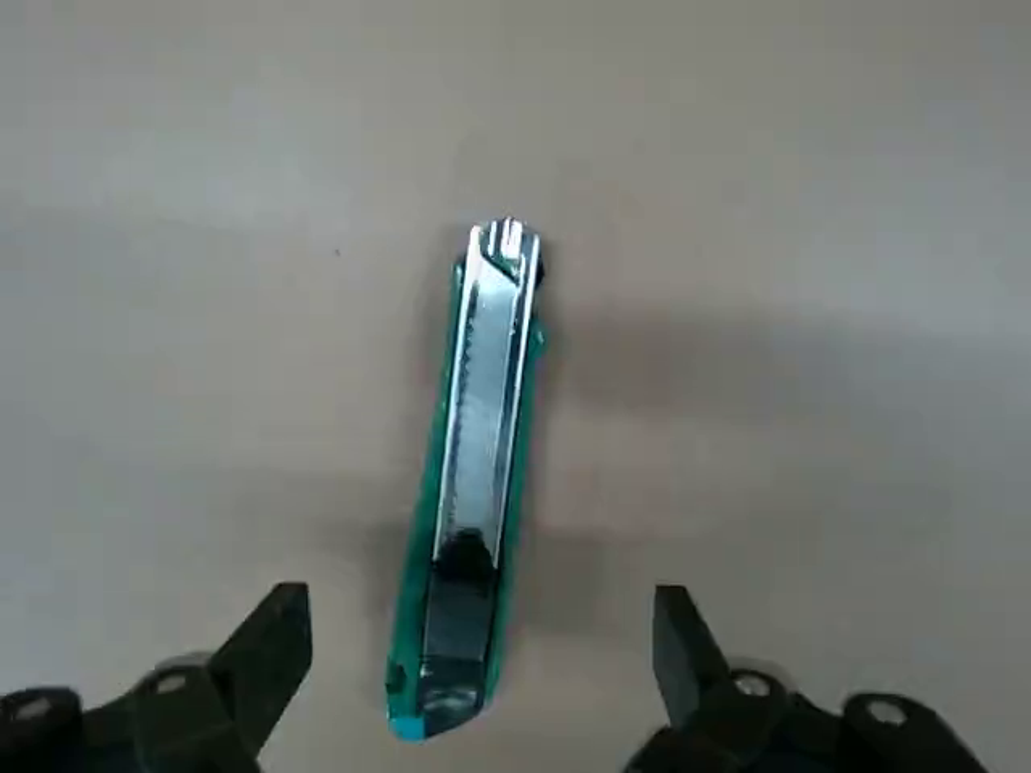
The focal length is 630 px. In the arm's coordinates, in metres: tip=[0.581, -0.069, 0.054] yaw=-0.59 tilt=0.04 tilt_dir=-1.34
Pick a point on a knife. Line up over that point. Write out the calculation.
Knife: at (471, 482)
Where the gripper would land: (490, 540)
Offset right in the image ≈ -0.006 m
Offset up in the image ≈ 0.018 m
Image right, in the arm's axes = (cos(yaw), sin(yaw)) = (cos(-0.59), sin(-0.59)) = (0.831, -0.556)
Image up, in the arm's axes = (-sin(yaw), cos(yaw)) = (0.556, 0.831)
Move = offset right × image right + offset up × image up = -0.006 × (0.831, -0.556) + 0.018 × (0.556, 0.831) = (0.005, 0.018) m
Target = tip + move = (0.581, -0.069) + (0.005, 0.018) = (0.586, -0.051) m
Distance to move = √(0.005² + 0.018²) = 0.019 m
Lined up before moving (within 0.02 m)? 0.019 < 0.02, so yes
